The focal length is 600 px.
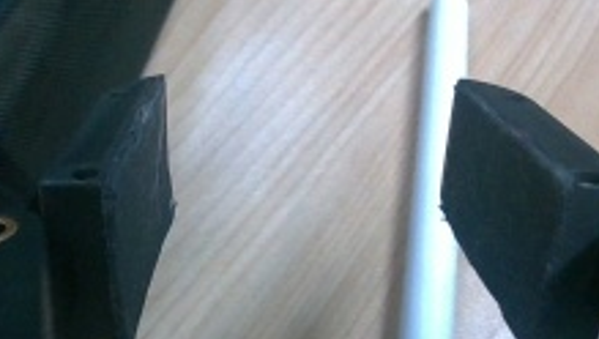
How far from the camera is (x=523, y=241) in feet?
0.271

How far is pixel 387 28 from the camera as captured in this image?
0.661 ft

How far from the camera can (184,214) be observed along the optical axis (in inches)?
6.47

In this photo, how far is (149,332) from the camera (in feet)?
0.489

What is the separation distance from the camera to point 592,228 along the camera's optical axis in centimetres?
7.5

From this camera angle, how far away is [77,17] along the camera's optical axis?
12.7 centimetres

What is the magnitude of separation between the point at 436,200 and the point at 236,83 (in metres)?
0.070

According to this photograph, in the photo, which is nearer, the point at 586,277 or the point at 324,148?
the point at 586,277

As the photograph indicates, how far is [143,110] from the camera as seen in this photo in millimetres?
89

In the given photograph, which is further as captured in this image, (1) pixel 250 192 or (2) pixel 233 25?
(2) pixel 233 25

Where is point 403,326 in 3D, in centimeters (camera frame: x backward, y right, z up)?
(-14.9, 2.4, -3.7)

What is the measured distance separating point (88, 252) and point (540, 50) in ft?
0.571

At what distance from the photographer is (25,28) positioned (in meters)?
0.112

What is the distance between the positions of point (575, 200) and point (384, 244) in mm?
93

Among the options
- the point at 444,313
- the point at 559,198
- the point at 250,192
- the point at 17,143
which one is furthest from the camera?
the point at 250,192

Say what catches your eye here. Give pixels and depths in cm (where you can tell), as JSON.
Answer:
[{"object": "pouch", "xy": [4, 12], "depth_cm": 10.8}, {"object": "white pen", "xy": [430, 190]}]

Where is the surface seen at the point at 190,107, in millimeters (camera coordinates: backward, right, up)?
(-181, -34, 19)
